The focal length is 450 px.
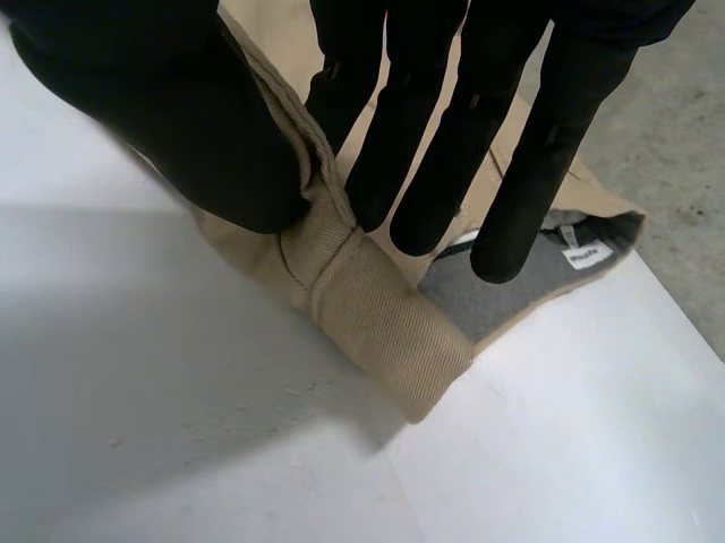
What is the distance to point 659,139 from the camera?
1.750 feet

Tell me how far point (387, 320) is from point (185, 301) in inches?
2.17

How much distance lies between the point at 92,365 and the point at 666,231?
0.617m

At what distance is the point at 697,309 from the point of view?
51.7 cm

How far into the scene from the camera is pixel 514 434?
0.556 feet

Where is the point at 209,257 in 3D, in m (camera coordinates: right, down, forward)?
(-0.042, -0.003, 0.126)

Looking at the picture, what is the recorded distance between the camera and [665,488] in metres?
0.221

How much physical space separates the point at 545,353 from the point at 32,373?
8.29 inches

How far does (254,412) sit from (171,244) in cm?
5.0

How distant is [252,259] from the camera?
0.129 metres

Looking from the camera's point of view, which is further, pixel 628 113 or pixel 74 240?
pixel 628 113

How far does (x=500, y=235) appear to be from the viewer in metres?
0.121

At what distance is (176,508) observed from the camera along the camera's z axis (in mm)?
89

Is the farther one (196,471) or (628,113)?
(628,113)

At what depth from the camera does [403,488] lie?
12.6 cm

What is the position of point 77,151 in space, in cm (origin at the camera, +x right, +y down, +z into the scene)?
(-7.6, -3.2, 12.0)

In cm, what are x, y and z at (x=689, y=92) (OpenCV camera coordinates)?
(38.3, -20.4, 51.1)

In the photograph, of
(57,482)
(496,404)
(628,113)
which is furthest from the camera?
(628,113)

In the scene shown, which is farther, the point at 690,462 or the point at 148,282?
the point at 690,462

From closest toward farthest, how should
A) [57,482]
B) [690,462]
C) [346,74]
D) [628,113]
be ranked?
1. [57,482]
2. [346,74]
3. [690,462]
4. [628,113]

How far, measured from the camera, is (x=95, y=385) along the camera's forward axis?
9.3cm

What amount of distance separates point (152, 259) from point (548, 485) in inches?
6.24

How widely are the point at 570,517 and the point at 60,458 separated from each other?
166 millimetres
